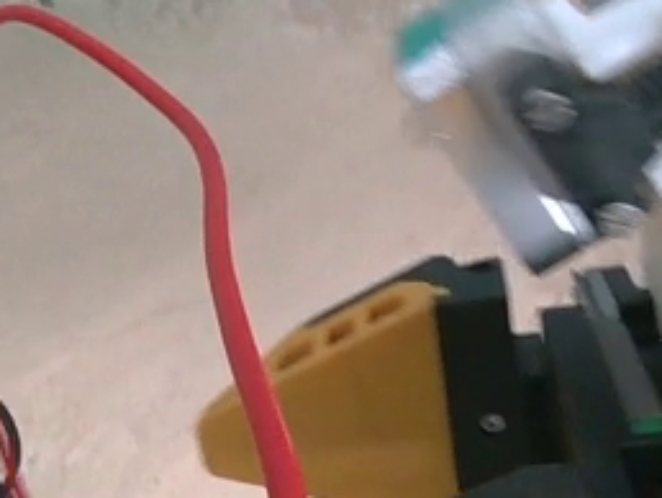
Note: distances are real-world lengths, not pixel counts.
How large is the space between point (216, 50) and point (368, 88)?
0.089 metres

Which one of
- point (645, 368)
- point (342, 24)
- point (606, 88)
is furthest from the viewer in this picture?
point (342, 24)

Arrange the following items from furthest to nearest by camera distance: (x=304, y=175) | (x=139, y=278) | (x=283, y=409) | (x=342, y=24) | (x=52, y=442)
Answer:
(x=342, y=24)
(x=304, y=175)
(x=139, y=278)
(x=52, y=442)
(x=283, y=409)

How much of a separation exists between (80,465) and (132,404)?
0.031 metres

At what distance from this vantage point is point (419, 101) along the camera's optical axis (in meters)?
0.147

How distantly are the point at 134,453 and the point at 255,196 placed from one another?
129 millimetres

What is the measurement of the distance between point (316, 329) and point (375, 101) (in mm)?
291

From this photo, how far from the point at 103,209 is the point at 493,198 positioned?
26.7cm

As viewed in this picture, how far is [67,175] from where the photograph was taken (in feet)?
1.274

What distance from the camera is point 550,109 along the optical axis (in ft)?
0.452

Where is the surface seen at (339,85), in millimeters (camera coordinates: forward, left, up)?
(497, -4, 81)

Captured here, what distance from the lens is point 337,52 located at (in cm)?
50.4

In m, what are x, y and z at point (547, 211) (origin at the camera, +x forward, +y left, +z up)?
(0.149, -0.032, 0.006)

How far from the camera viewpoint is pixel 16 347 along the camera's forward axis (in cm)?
35.2

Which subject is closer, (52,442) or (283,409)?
(283,409)

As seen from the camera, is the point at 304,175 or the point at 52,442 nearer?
the point at 52,442

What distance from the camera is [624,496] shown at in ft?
0.462

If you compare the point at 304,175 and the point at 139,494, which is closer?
the point at 139,494

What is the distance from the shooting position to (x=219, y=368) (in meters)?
0.399

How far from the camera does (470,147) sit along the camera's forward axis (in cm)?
14.8

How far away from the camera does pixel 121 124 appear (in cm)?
41.2

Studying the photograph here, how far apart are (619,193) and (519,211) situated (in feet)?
0.051

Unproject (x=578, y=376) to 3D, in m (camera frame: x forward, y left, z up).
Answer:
(0.172, -0.042, -0.022)
